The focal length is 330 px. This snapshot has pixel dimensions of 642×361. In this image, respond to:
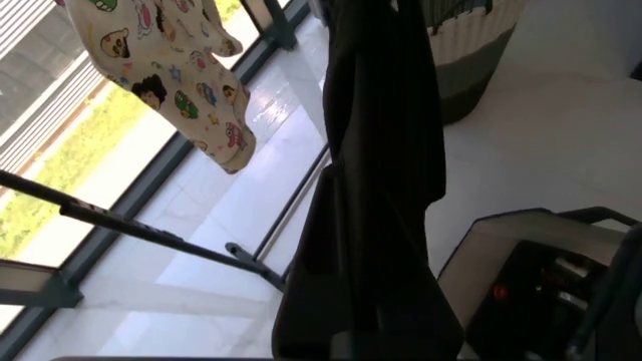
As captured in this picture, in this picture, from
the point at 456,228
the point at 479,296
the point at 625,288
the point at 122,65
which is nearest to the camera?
the point at 625,288

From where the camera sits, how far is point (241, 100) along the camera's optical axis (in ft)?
2.439

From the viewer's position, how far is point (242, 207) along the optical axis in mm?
1364

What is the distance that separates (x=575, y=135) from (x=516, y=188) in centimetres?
26.5

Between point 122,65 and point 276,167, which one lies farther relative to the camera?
point 276,167

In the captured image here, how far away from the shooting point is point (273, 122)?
148.3 centimetres

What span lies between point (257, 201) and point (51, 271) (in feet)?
3.107

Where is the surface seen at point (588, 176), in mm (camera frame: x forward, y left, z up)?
(1010, -844, 14)

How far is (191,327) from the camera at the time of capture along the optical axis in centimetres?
122.0

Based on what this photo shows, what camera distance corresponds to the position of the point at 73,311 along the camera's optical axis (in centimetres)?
141.4

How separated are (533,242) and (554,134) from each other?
512 millimetres

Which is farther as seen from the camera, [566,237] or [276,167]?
[276,167]

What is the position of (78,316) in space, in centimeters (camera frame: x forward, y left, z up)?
(139.8, 103.0, -58.2)

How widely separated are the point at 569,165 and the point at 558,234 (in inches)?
15.43

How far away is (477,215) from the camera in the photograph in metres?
1.056

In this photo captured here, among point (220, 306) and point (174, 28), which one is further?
point (220, 306)

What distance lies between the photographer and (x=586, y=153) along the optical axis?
40.84 inches

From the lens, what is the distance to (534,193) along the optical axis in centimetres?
103.8

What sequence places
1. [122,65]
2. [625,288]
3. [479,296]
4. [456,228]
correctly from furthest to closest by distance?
[456,228] → [479,296] → [122,65] → [625,288]

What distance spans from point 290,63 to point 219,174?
63.9 centimetres

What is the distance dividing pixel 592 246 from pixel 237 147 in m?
0.826

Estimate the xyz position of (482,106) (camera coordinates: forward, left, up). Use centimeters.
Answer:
(120.6, -60.8, 27.8)

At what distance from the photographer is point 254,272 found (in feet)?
3.768
